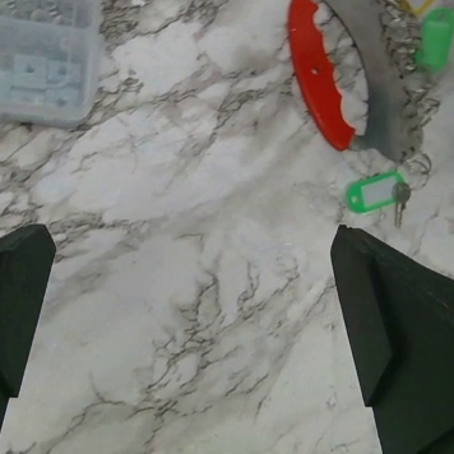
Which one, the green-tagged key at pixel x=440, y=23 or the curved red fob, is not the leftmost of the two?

The green-tagged key.

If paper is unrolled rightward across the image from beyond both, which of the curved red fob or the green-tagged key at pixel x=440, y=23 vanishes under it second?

The green-tagged key.

